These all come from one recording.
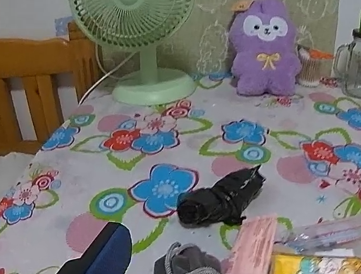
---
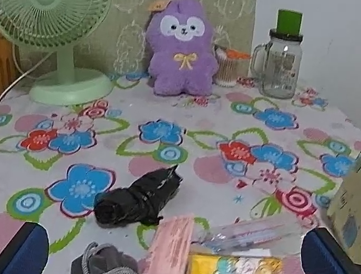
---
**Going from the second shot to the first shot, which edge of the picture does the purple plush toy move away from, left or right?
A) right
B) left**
B

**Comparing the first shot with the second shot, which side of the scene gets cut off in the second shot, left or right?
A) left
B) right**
A

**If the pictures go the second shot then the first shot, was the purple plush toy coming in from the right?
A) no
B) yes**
A

